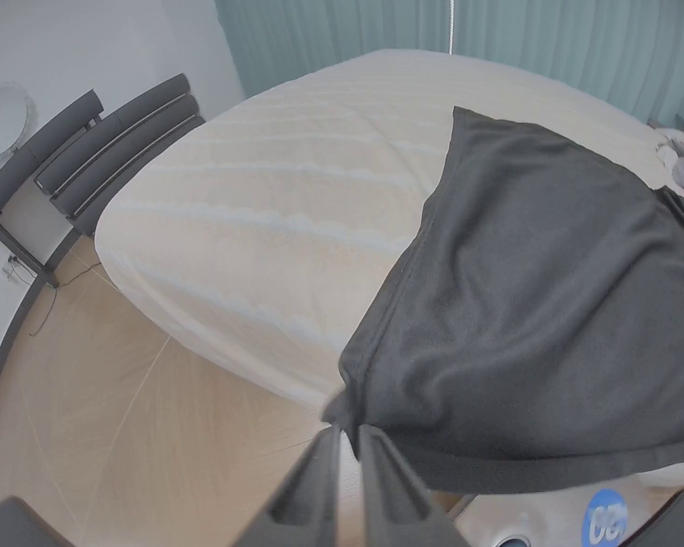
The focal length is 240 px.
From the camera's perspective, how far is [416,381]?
10.4cm

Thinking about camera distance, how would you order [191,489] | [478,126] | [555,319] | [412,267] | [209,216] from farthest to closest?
1. [191,489]
2. [478,126]
3. [209,216]
4. [412,267]
5. [555,319]

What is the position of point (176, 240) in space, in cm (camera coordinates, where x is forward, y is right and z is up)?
(21.3, -16.1, 3.6)

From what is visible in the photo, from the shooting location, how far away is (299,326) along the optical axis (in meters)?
0.159

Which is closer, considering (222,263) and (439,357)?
(439,357)

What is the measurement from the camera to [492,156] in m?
0.217

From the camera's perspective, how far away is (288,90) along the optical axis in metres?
0.500

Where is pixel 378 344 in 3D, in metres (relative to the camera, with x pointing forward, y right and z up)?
(0.117, 0.018, -0.035)

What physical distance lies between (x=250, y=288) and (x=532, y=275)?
0.633ft

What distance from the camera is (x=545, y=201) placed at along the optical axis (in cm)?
17.0

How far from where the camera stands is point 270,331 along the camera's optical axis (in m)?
0.176

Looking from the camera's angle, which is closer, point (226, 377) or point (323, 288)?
point (323, 288)

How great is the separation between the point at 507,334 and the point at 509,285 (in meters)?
0.037

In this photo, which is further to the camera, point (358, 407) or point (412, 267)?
point (412, 267)

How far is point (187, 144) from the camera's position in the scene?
0.355 meters

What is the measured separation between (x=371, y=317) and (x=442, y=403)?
6.0cm

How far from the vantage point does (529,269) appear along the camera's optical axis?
132 mm

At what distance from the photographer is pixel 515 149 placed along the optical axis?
0.738 ft

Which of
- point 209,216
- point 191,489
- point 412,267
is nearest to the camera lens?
point 412,267

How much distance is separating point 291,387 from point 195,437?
1.455ft

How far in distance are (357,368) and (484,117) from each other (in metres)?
0.378

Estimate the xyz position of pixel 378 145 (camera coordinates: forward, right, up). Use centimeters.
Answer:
(25.4, 3.9, 14.2)

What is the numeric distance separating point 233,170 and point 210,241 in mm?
111
